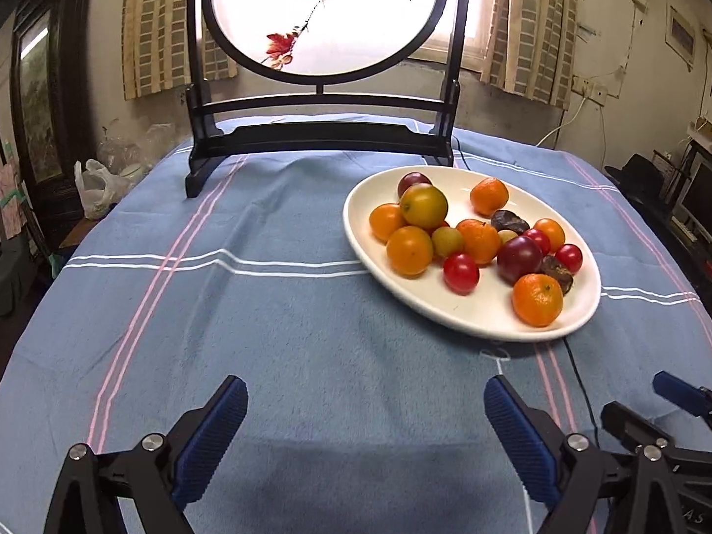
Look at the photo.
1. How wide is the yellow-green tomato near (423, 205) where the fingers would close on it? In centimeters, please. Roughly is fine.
Around 4 centimeters.
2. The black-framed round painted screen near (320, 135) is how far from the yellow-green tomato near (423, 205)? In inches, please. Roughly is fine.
Around 9 inches.
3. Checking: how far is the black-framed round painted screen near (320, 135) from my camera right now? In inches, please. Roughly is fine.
Around 15 inches.
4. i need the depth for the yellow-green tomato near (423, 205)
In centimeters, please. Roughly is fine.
Around 23 centimeters.
